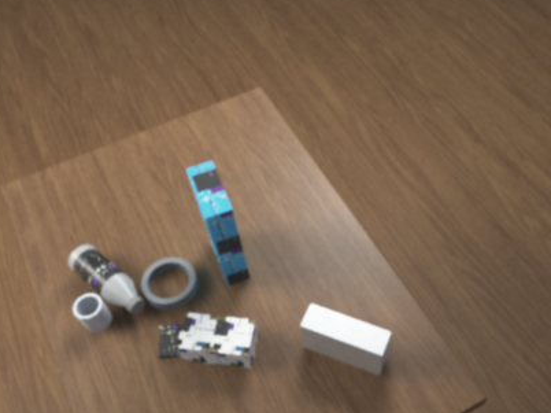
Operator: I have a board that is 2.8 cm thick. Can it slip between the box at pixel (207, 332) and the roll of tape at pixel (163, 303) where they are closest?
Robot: Yes.
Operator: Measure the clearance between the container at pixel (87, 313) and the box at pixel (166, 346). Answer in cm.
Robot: Roughly 9.3 cm.
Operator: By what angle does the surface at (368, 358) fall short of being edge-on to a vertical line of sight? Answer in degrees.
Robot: Roughly 1°.
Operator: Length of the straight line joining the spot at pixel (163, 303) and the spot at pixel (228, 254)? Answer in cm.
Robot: Roughly 15.2 cm.
